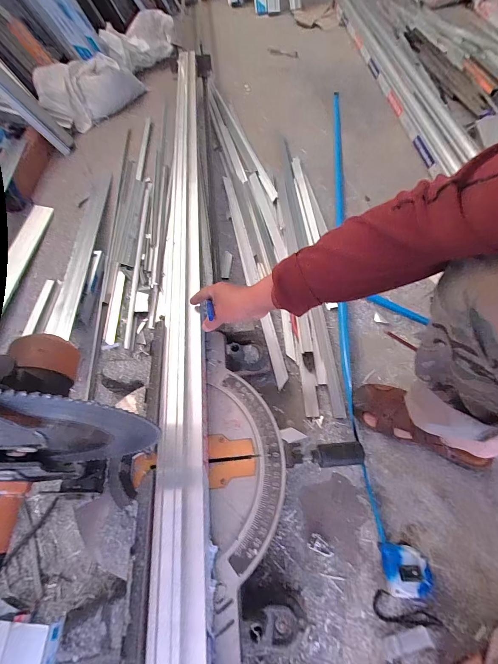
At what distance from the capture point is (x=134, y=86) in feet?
4.601

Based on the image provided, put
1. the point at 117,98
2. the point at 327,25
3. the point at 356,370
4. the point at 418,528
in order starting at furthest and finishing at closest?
the point at 327,25 → the point at 117,98 → the point at 356,370 → the point at 418,528

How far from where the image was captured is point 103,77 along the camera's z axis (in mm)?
1296

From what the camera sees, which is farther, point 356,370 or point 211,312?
point 356,370

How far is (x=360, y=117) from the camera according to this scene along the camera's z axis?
3.928 feet

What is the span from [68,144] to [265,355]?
3.996ft

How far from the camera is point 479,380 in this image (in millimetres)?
330

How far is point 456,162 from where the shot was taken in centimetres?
98.5

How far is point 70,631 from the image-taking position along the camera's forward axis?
1.378 ft

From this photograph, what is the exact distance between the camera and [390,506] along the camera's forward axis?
21.57 inches

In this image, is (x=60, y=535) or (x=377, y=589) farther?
(x=60, y=535)

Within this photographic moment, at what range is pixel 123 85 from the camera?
4.388 feet

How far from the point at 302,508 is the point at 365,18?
8.621 ft

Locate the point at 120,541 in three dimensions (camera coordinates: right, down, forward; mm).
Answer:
(-181, 295, 423)

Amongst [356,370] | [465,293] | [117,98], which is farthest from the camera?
[117,98]

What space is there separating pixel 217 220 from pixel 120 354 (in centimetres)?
50.8

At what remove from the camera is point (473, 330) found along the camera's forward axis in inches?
11.09

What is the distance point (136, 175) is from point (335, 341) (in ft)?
3.166

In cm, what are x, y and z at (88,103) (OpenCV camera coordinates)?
(-69.2, -98.6, 129.5)

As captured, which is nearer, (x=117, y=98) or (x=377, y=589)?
(x=377, y=589)

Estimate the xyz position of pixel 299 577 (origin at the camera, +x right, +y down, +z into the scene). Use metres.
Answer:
(0.083, 0.406, 0.497)

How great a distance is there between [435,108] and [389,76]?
1.075 feet

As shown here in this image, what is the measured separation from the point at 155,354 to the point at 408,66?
177.5 centimetres
